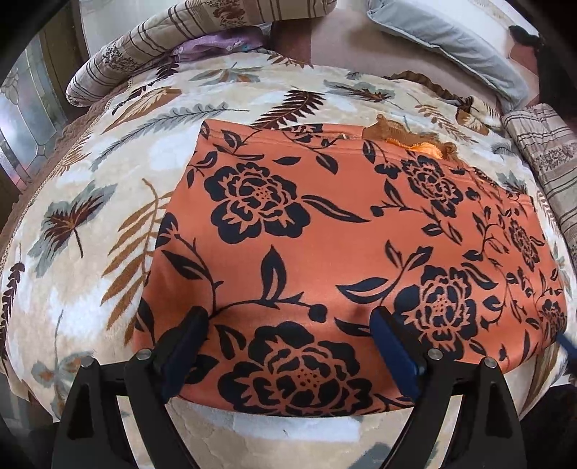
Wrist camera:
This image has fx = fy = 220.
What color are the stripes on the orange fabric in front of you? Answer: It has black flowers, not stripes.
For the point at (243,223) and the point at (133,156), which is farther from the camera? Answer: The point at (133,156).
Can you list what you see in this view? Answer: I see an orange cloth with black flowers, a leaf-print cover under it, some pillows or cushions, a bit of purple cloth and dark gripper fingers.
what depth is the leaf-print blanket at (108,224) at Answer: About 16.1 cm.
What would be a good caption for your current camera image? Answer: A robot gripper faces a floral-patterned cloth spread out on a leaf-print cover.
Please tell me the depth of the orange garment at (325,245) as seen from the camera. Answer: About 13.7 cm.
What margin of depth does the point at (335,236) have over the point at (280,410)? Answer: About 5.1 cm.
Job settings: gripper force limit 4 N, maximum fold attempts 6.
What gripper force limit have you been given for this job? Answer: The gripper force limit is 4 N.
